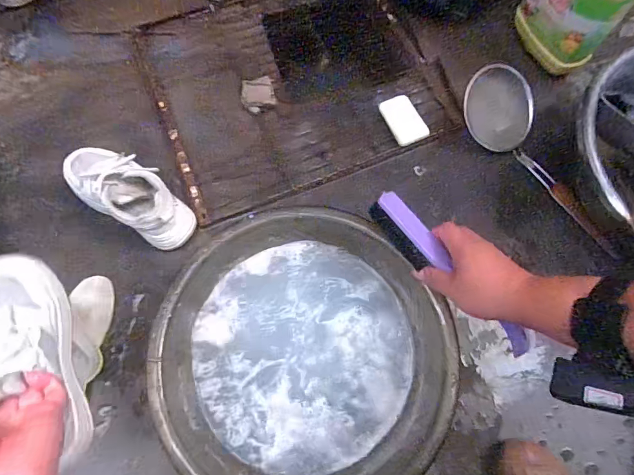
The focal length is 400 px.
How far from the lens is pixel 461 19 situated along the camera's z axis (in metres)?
0.693

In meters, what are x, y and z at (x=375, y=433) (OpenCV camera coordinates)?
(0.072, 0.241, 0.490)

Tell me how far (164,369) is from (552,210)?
615 mm

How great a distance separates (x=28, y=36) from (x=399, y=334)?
2.777 ft

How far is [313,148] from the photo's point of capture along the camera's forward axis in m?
0.674

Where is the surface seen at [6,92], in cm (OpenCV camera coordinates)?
(-54.7, -25.5, 70.3)

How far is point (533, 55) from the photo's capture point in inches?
28.43

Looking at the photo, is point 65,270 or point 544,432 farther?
point 65,270

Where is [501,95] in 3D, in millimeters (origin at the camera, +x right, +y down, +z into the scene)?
(315, -243, 680)

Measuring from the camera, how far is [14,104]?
0.692 meters

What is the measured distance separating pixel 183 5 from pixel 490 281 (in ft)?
2.471

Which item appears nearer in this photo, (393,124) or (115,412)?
(115,412)

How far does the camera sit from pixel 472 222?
670 millimetres

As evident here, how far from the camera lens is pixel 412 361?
0.513 m

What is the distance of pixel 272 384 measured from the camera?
0.498 m

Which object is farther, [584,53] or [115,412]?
[584,53]

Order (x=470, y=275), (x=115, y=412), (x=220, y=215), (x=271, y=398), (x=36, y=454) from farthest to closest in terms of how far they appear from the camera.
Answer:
(x=220, y=215)
(x=115, y=412)
(x=271, y=398)
(x=470, y=275)
(x=36, y=454)

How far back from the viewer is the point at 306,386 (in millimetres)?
498

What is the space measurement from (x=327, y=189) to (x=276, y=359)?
0.913 feet

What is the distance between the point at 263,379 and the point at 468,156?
48.4 centimetres

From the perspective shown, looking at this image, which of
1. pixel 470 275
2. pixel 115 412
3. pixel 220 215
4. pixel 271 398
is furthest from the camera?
pixel 220 215

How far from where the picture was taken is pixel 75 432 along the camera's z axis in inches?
16.68

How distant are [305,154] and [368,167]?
0.359 ft
